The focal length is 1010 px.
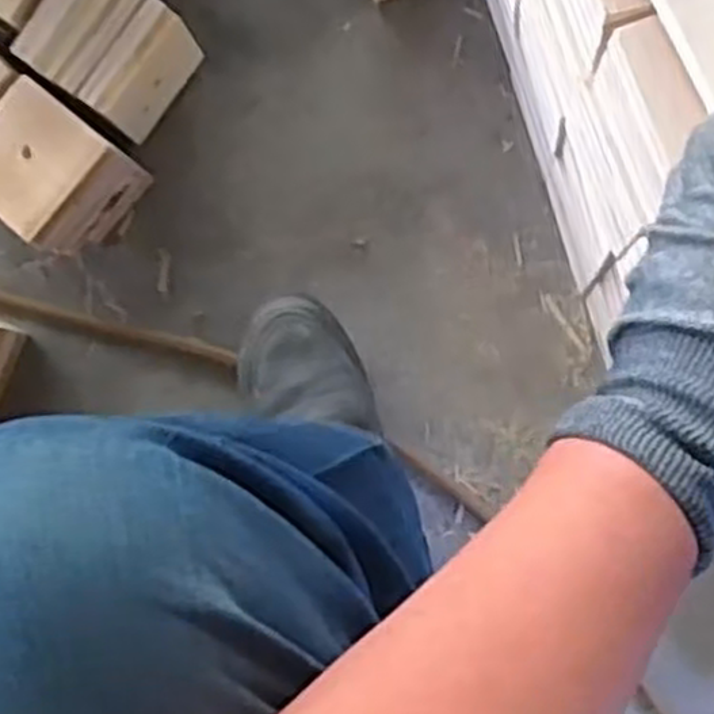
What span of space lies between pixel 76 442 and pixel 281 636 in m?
0.087

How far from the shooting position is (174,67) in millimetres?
802

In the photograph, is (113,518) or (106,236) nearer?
(113,518)

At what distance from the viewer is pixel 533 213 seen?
78.0 cm

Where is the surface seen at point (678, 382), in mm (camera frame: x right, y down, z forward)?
(114, 9, 358)

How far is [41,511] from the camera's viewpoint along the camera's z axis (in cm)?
28.1

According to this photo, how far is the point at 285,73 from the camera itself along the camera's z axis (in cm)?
82.2

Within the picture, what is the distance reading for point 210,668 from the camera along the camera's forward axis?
11.65 inches

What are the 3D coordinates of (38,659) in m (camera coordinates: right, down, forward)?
(-0.085, 0.081, 0.273)

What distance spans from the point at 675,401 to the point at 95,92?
54.9 centimetres

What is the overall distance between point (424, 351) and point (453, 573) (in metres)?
0.469

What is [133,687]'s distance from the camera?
28.2cm

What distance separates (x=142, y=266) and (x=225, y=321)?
0.083m

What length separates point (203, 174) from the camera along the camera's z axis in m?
0.821

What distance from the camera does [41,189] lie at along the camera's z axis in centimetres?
74.2

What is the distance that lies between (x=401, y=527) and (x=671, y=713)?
25.3 cm

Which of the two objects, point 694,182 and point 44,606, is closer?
point 44,606

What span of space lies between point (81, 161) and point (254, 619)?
1.686ft

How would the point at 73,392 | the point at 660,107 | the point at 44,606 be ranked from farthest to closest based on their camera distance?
the point at 73,392 → the point at 660,107 → the point at 44,606

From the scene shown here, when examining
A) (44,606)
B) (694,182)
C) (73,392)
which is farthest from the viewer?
(73,392)

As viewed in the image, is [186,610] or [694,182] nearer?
[186,610]

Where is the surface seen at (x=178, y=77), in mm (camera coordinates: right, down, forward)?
(-143, -223, 808)

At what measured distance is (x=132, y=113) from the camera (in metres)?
0.783
